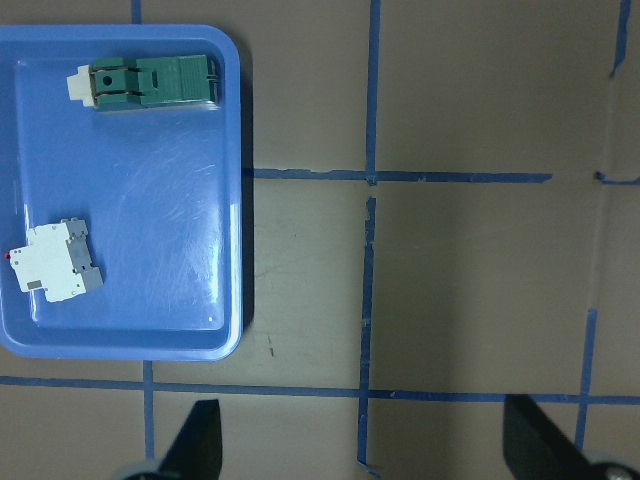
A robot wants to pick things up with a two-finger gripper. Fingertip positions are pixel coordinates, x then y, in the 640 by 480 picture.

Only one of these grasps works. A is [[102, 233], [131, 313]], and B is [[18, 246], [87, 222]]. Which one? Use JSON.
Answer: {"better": "B", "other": "misses"}

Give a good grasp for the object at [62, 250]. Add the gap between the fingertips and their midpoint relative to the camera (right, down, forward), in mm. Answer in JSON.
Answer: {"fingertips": [[44, 221], [89, 295]], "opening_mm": 90, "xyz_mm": [-270, 18, 490]}

